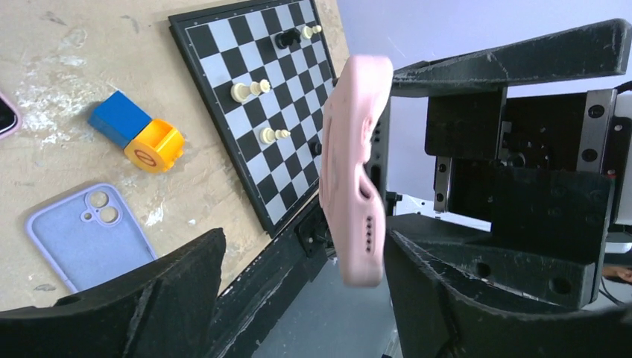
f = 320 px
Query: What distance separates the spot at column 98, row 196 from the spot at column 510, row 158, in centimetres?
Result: The distance is about 35.0 centimetres.
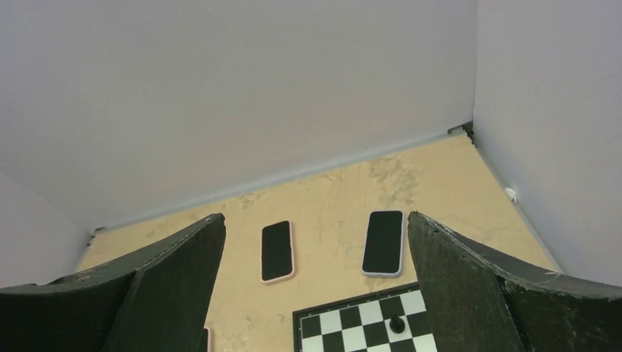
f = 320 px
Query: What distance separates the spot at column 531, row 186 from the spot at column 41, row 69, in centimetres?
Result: The distance is about 99.2 centimetres.
